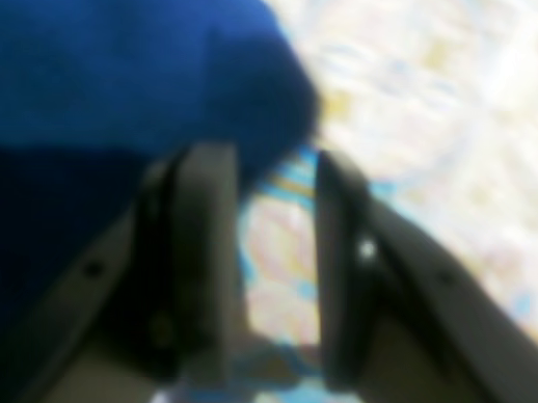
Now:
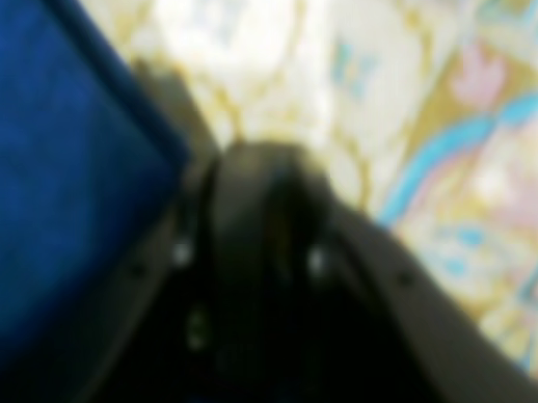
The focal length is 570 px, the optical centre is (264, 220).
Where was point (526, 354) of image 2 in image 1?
[387, 127]
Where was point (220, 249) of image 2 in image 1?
moved
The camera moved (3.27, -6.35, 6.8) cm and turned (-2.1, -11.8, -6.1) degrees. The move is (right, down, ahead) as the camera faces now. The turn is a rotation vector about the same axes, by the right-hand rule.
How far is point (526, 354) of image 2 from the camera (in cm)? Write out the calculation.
Same point in image 1: (387, 127)
Lens distortion: small
Corrected for the turn = (387, 127) rotated by (2.1, 11.8, 6.1) degrees = (530, 119)
Disparity in y = 119 - 354 = -235 px
Pixels from centre = 119 - 220 = -101 px
Depth = (focal length * move down - pixels from centre * move ahead) / disparity = (570 * (-6.35) - (-101) * 6.8) / (-235) = (-3619.5 - (-686.8)) / (-235) = -2932.7 / (-235) = 12.5 cm
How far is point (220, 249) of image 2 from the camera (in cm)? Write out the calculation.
Same point in image 1: it moved, so can't triangulate
Depth: about 9.2 cm
